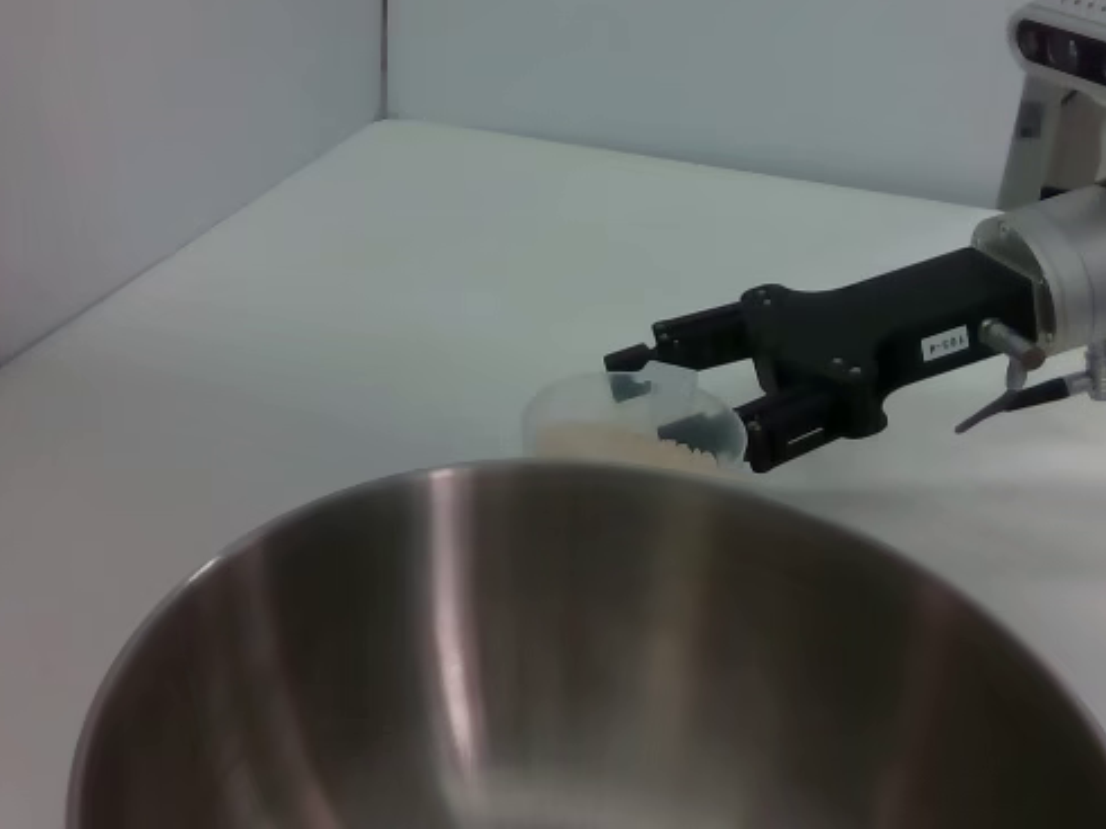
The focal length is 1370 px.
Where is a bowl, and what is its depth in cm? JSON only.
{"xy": [512, 643], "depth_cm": 38.7}
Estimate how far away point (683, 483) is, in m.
0.382
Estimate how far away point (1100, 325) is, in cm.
46.7
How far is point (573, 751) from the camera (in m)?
0.386
